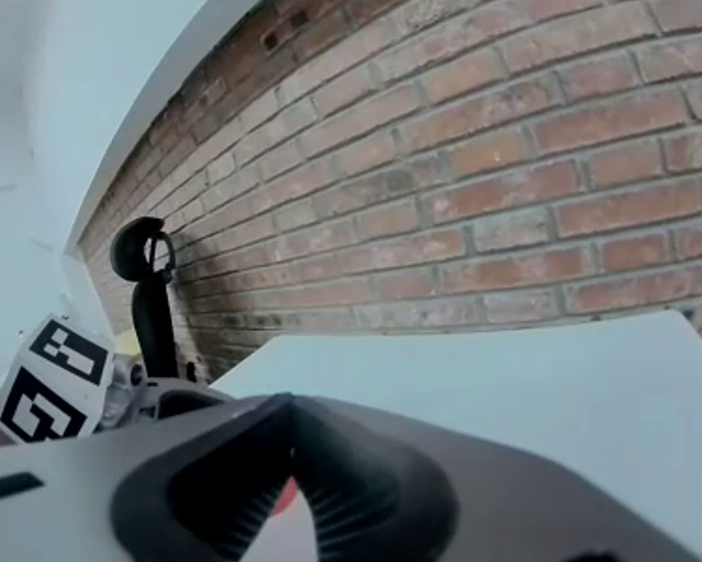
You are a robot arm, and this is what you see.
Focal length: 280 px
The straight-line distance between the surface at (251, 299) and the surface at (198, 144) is 425 mm.
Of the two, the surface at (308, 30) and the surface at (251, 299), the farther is the surface at (251, 299).
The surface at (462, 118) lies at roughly 353 mm from the camera.
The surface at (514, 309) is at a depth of 418 mm.
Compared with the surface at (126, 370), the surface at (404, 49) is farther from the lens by 177 mm.
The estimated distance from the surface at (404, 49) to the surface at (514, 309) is 425 mm.
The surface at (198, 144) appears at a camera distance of 595 mm.
